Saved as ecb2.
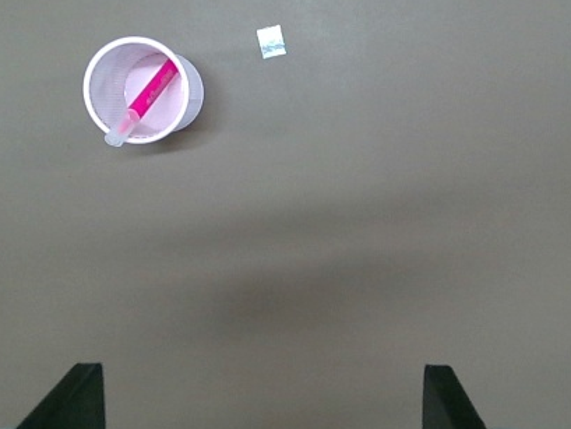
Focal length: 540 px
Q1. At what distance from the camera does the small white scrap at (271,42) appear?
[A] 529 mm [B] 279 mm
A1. A

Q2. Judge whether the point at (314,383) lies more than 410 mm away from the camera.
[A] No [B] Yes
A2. B

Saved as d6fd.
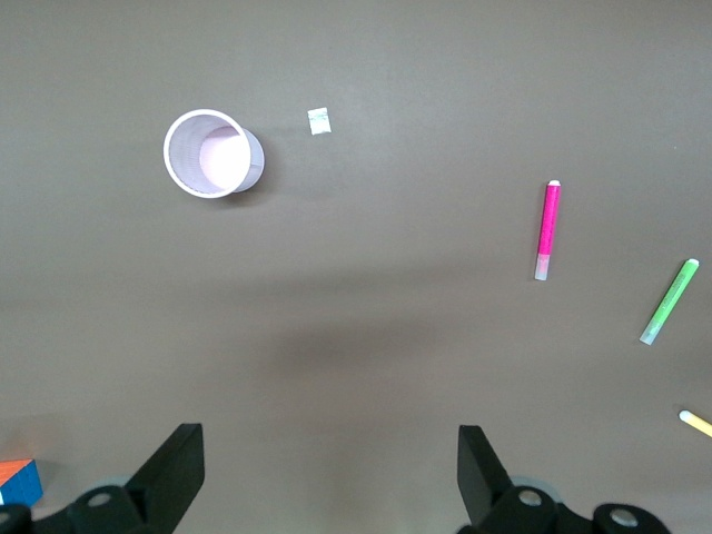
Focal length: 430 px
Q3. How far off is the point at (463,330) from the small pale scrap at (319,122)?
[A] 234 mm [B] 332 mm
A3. B

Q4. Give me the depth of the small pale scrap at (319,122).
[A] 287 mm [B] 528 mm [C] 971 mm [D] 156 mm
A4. B

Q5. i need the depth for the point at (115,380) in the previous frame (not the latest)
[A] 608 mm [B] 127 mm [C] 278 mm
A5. A

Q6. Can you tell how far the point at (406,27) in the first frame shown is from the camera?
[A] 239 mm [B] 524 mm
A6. B

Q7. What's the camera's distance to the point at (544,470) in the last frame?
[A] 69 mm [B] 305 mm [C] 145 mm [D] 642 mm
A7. D

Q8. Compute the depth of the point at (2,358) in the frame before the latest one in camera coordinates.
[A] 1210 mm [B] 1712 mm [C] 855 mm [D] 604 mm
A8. D

